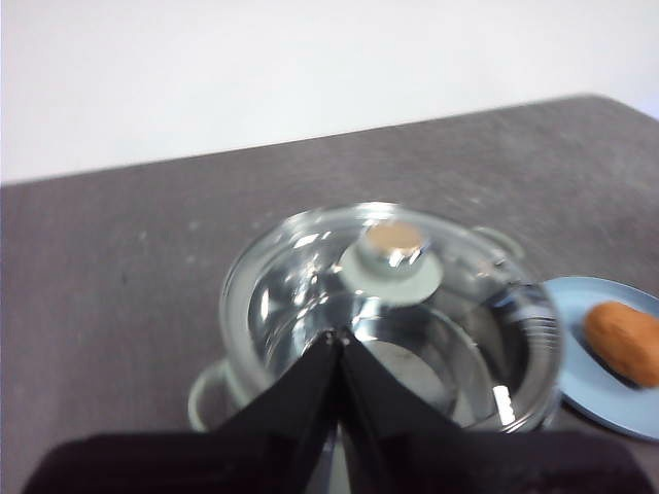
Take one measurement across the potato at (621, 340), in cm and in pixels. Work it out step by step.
Actual size ≈ 6.9 cm
Edges: (621, 304), (621, 375)
Size in the image = 375 − 304 = 71 px
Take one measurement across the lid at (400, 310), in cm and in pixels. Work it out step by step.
Actual size ≈ 24.4 cm
Edges: (225, 286), (558, 333)
Size in the image = √((558 − 225)² + (333 − 286)²) = 336 px
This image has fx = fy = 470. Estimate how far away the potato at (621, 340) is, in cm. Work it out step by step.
Depth = focal length × actual size / size in the image = 470 × 6.9 / 71 = 45.7 cm
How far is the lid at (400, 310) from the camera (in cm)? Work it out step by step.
Depth = focal length × actual size / size in the image = 470 × 24.4 / 336 = 34.1 cm
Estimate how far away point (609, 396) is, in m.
0.440
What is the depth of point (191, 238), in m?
0.609
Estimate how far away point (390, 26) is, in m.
0.765
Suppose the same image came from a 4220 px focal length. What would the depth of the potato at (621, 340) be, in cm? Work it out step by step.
Depth = focal length × actual size / size in the image = 4220 × 6.9 / 71 = 410.1 cm
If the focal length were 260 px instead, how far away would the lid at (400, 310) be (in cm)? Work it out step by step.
Depth = focal length × actual size / size in the image = 260 × 24.4 / 336 = 18.9 cm
